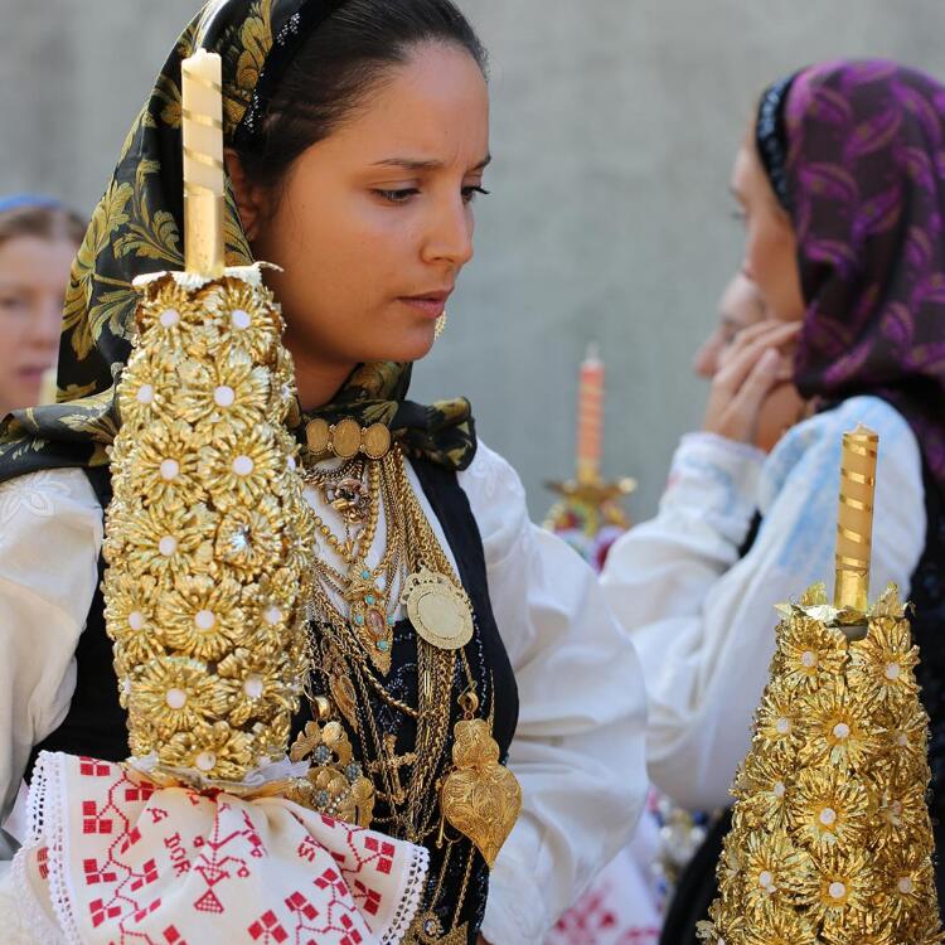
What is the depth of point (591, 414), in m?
5.704
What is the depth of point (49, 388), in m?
4.408
